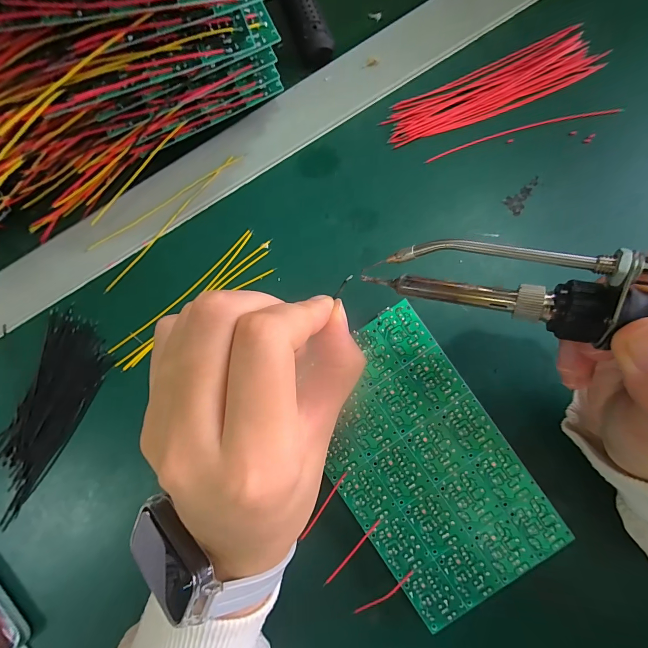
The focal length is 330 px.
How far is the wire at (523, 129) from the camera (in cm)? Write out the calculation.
Edge pixels: (428, 158), (619, 108)
Physical size ≈ 13.0 cm
Apparent size = sqrt((619 - 428)^2 + (158 - 108)^2) = 197 px
Depth = focal length * physical size / apparent size = 330 * 13.0 / 197 = 21.8 cm
